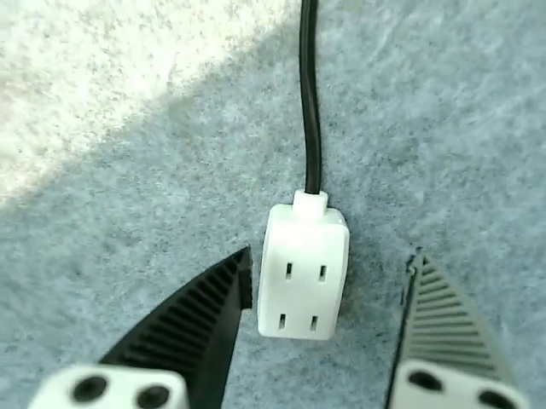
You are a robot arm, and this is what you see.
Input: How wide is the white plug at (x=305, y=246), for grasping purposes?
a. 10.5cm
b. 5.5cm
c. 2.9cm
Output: c
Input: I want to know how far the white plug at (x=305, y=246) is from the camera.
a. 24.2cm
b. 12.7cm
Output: b
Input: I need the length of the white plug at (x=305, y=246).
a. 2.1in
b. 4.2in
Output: a
